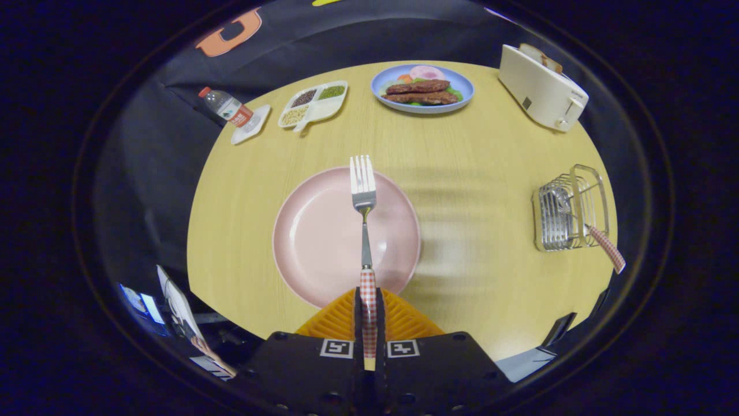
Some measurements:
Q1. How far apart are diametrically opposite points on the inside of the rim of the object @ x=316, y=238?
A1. 19 centimetres

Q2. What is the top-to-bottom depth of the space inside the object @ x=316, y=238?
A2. 2 centimetres

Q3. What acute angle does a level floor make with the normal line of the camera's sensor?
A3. 71 degrees

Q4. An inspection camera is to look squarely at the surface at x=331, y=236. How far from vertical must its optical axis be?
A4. 2 degrees

